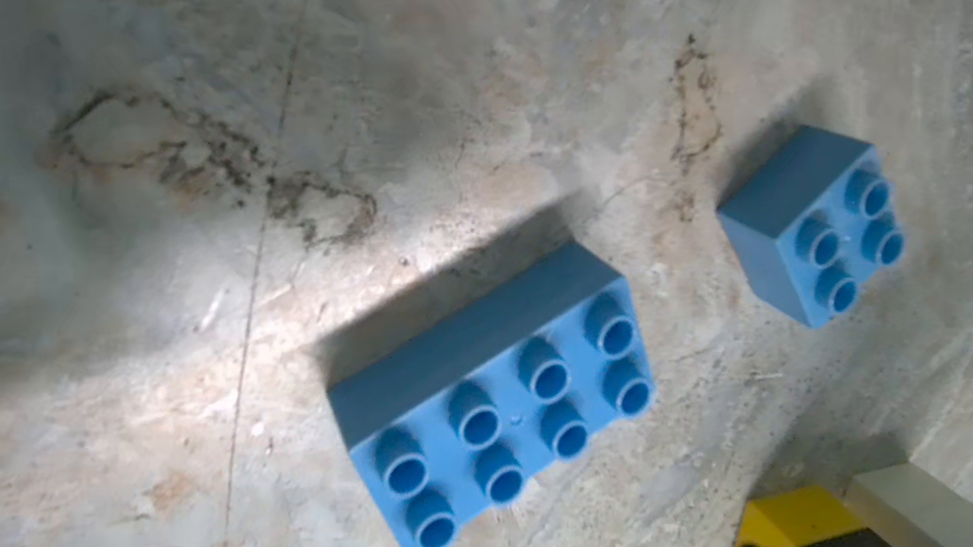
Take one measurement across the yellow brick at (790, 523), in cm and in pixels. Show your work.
True size ≈ 3.5 cm
Opposite edges: (737, 537), (849, 509)
Size in pixels = √((849 − 737)² + (537 − 509)²) = 115 px
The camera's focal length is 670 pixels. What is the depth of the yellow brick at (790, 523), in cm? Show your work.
Distance from the camera = focal length × true size ÷ size in pixels = 670 × 3.5 ÷ 115 = 20.4 cm
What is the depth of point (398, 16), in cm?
12.0
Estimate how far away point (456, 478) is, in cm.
13.4
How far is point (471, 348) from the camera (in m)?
0.134
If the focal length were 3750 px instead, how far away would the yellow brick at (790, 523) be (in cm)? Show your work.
Distance from the camera = focal length × true size ÷ size in pixels = 3750 × 3.5 ÷ 115 = 114.1 cm
